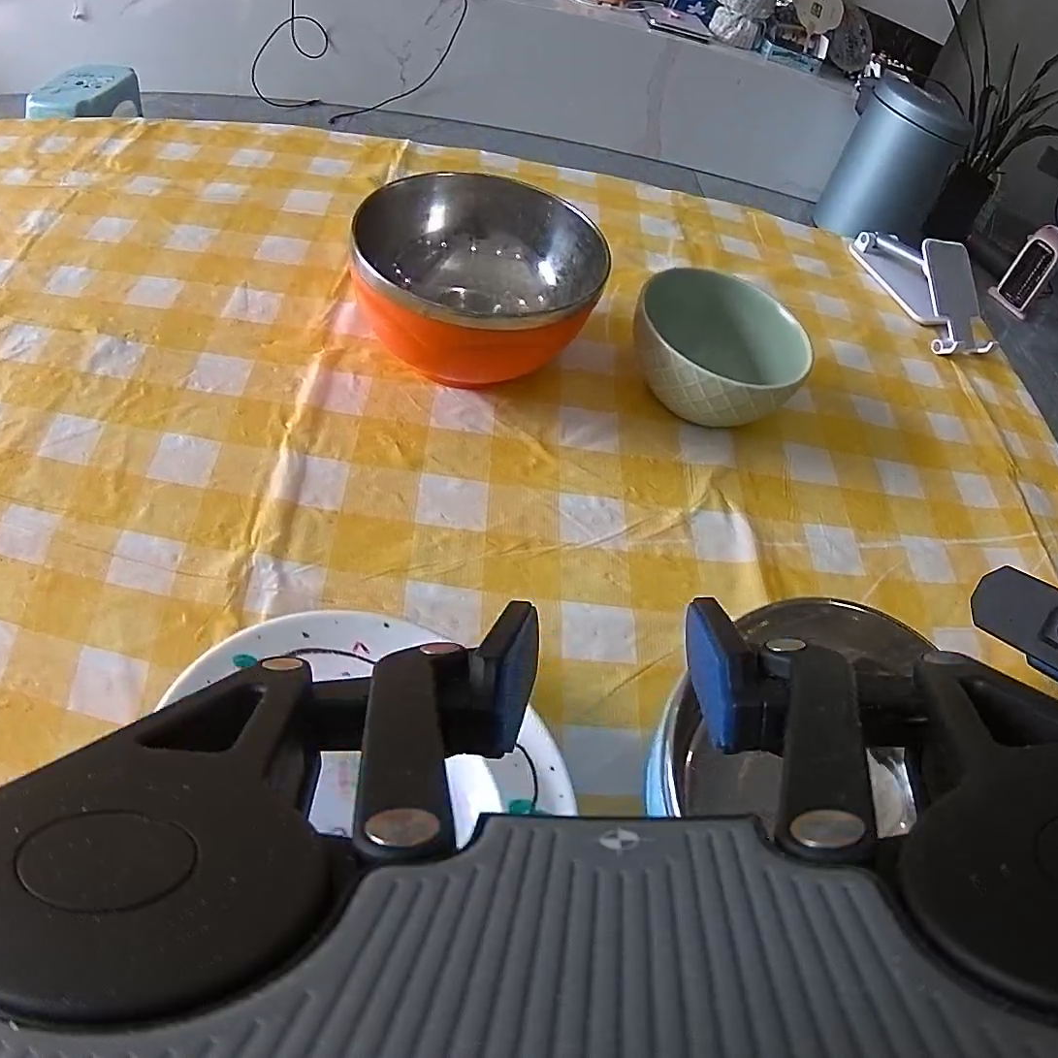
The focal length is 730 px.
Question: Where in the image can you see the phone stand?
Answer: (934, 287)

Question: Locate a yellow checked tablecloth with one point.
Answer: (128, 378)

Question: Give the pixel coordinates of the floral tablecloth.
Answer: not in frame

